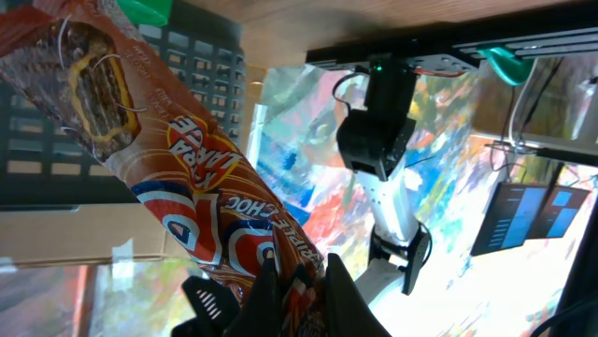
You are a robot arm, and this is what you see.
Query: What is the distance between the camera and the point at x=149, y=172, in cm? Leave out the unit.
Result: 9
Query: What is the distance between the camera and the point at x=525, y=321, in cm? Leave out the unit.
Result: 212
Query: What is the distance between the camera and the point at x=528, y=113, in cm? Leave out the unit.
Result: 130
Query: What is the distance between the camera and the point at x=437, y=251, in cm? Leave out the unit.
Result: 149
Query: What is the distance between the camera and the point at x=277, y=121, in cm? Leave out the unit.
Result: 94
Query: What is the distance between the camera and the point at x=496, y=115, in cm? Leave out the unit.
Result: 145
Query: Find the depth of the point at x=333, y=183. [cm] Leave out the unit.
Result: 109
